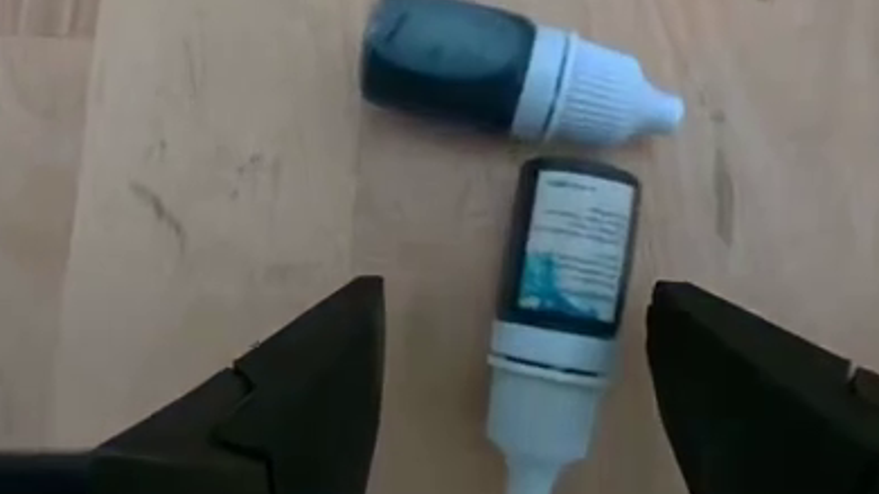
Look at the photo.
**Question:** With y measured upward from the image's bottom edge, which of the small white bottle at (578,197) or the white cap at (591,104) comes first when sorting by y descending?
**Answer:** the white cap

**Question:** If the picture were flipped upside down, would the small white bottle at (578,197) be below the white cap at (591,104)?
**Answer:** no

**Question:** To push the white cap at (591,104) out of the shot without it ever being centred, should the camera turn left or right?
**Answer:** left

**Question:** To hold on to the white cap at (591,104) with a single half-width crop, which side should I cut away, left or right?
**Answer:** left

